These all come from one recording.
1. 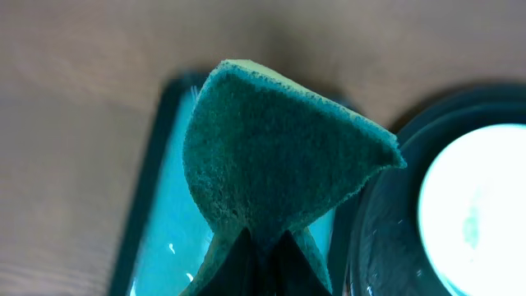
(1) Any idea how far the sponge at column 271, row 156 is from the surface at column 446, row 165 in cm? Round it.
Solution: 24
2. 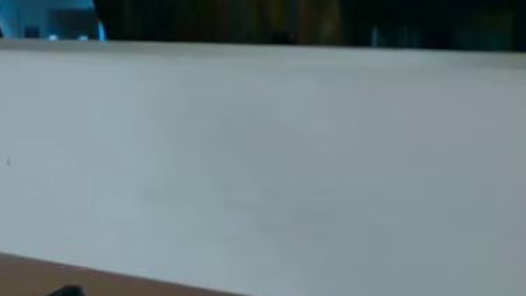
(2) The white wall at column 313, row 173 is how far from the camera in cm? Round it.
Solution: 64
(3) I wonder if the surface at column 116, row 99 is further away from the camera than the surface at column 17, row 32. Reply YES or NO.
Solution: NO
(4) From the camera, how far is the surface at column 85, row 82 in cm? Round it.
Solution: 74
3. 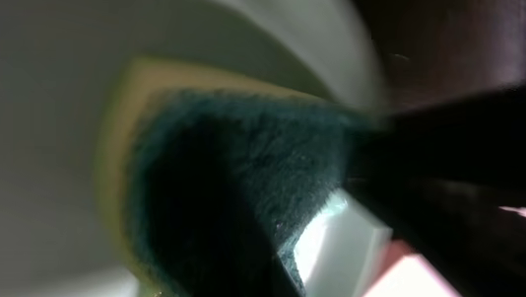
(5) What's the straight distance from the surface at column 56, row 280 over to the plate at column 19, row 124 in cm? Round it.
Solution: 4
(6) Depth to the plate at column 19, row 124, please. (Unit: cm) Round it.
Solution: 6
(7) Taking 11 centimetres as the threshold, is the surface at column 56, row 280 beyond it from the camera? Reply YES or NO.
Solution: NO
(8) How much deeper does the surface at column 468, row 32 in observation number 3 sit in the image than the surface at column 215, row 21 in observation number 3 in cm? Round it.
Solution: 3
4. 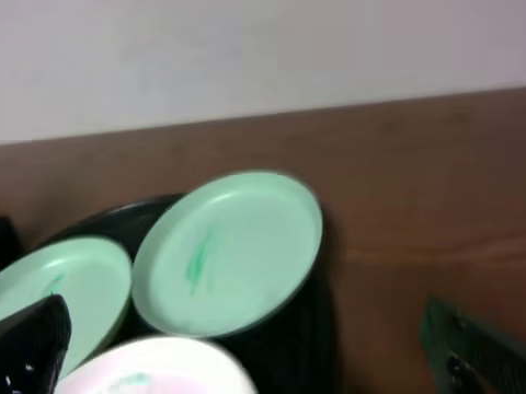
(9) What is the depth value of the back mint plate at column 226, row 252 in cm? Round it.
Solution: 33
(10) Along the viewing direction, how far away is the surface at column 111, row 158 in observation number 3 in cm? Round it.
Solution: 8
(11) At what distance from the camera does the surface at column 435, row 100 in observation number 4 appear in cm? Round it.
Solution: 54
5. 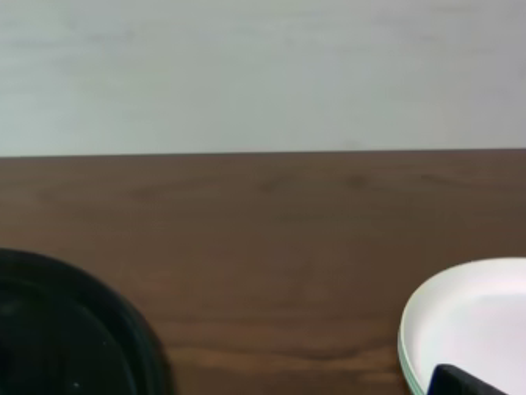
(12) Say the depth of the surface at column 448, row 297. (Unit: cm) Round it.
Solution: 36
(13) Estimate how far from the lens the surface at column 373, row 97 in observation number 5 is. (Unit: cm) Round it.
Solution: 60
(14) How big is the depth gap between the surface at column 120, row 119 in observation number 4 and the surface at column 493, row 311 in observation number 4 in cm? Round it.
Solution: 43
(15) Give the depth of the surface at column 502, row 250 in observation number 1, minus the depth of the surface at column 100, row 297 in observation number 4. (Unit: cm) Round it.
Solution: -8
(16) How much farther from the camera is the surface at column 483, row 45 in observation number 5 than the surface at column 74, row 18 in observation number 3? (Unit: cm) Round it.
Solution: 51
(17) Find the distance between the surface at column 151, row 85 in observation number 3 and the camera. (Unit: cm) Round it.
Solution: 8
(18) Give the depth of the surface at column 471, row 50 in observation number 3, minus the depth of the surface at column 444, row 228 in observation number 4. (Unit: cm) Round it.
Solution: -21
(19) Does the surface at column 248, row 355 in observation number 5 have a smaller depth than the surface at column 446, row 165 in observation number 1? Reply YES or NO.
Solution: NO
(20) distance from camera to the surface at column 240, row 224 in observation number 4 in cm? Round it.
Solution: 35
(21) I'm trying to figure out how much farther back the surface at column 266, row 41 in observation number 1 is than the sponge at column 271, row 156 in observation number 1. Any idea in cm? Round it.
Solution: 19
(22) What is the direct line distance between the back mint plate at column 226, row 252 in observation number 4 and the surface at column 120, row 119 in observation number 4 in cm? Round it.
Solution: 49
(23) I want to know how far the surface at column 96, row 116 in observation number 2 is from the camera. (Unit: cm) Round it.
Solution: 74
